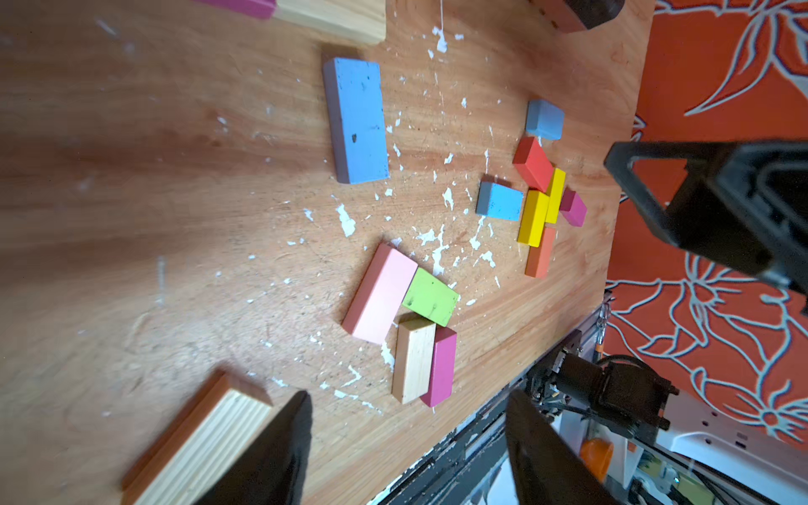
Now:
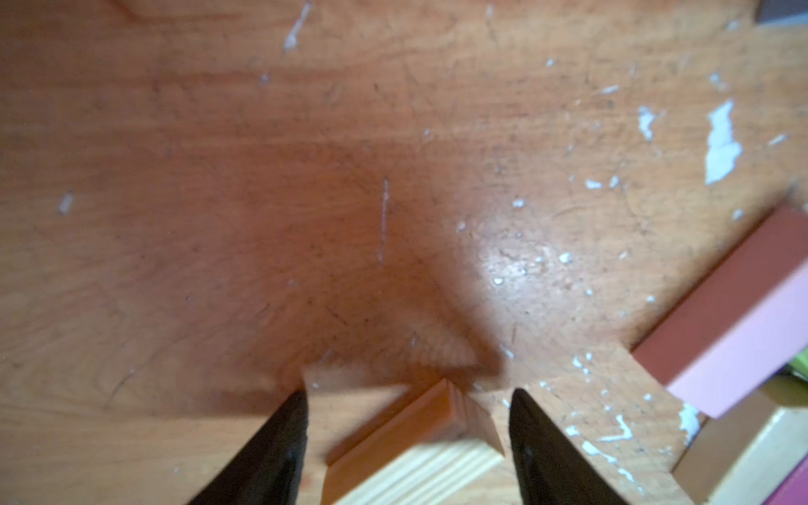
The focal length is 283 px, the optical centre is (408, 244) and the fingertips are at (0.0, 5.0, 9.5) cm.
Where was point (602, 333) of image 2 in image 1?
[322, 318]
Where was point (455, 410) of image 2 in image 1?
[234, 384]
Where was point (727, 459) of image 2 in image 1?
[404, 369]
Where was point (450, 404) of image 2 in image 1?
[230, 385]
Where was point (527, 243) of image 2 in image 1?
[263, 277]
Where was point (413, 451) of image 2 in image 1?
[214, 411]
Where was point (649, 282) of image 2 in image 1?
[337, 285]
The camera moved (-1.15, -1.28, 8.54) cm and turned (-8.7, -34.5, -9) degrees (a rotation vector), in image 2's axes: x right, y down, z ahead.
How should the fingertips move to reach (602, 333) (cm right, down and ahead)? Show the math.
Match in image 1: (322, 318)
Lens distortion: small
Corrected for the turn = (322, 318) rotated by (8.7, 34.5, 9) degrees = (490, 272)
Parallax in x = 490 - 602 = -112 px
Pixels from centre = 490 - 408 = 82 px
Depth = (focal length · move right - pixels from centre · move ahead) / parallax = (283 · (-1.15) - 82 · 8.54) / (-112) = (-325.45 - 700.28) / (-112) = -1025.73 / (-112) = 9.2 cm
Right of the camera ≈ 6.3 cm
Down from the camera ≈ 2.7 cm
Offset = (right, down, depth) - fingertips = (6.3, 2.7, 9.2) - (0.0, 5.0, 9.5) = (6.3, -2.3, -0.3) cm
Between the fingers? no
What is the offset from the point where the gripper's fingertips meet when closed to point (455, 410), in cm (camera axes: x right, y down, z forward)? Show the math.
Match in image 1: (234, 384)
Lens distortion: small
Corrected for the turn = (234, 384) rotated by (8.7, 34.5, 9) degrees = (413, 305)
Parallax in y = 305 - 410 = -105 px
Pixels from centre = 305 - 244 = 61 px
Depth = (focal length · move down - pixels from centre · move ahead) / parallax = (283 · (-1.28) - 61 · 8.54) / (-105) = (-362.24 - 520.94) / (-105) = -883.18 / (-105) = 8.4 cm
Right of the camera ≈ 1.4 cm
Down from the camera ≈ 4.6 cm
Offset = (right, down, depth) - fingertips = (1.4, 4.6, 8.4) - (0.0, 5.0, 9.5) = (1.4, -0.4, -1.1) cm
Between the fingers? yes
